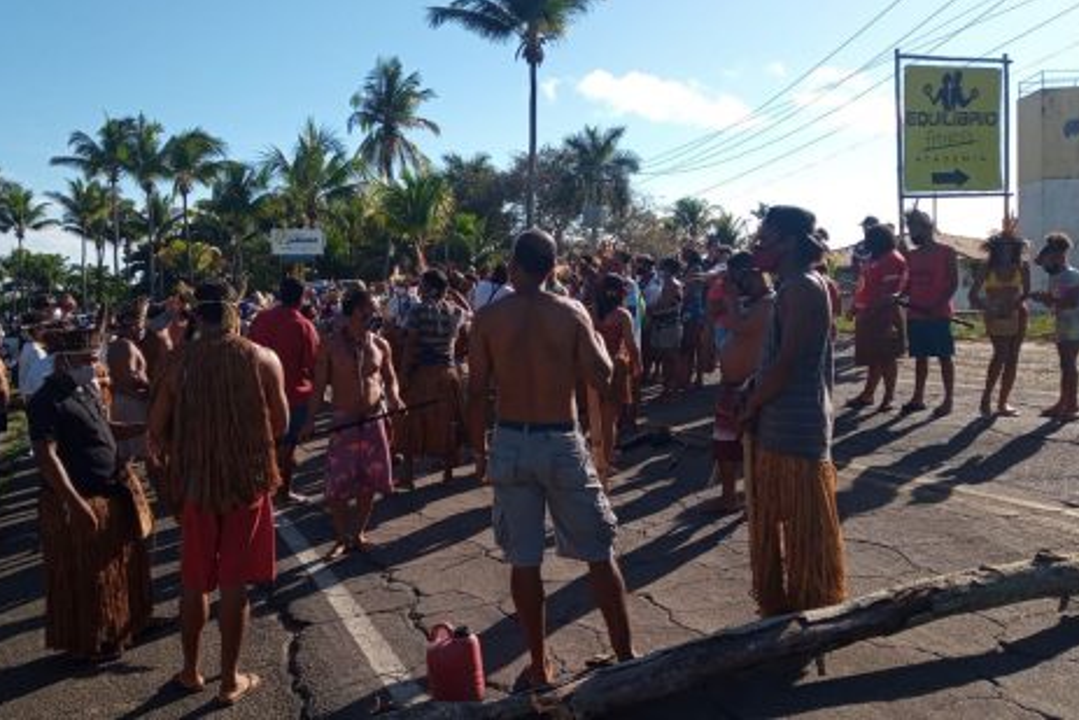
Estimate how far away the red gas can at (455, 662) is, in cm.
407.0
